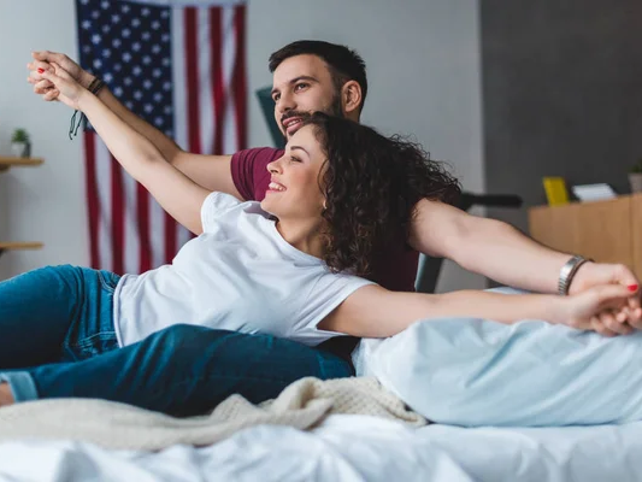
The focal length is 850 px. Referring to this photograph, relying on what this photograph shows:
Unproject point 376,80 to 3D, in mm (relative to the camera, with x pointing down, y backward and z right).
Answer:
(-1001, -5272, 345)

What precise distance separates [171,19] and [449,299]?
12.1ft

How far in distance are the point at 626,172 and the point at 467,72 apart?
118cm

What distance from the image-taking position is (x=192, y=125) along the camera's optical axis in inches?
187

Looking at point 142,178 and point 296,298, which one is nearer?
point 296,298

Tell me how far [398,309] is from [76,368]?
0.53 meters

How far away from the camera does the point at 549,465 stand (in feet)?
3.61

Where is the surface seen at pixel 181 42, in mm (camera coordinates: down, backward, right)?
(-1105, -4717, -779)

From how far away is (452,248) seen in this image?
152 centimetres

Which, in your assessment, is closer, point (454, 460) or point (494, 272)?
point (454, 460)

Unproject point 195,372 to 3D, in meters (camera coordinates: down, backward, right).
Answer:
(0.19, -1.22, -0.18)

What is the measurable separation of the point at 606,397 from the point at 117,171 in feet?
12.2

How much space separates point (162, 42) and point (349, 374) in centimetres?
359

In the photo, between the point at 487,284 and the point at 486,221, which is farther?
the point at 487,284

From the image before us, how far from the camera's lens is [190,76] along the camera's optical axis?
15.6ft

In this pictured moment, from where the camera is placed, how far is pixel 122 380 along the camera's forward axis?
45.7 inches

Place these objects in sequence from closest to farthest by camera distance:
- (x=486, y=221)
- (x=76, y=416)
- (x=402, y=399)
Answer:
(x=76, y=416) < (x=402, y=399) < (x=486, y=221)

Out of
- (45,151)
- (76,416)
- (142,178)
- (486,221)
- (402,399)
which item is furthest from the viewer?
(45,151)

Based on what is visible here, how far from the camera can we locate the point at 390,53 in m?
5.33

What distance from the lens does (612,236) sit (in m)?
4.47

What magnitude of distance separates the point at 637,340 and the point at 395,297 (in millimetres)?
385

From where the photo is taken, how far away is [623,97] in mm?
5116

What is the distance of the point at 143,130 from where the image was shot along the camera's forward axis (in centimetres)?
228
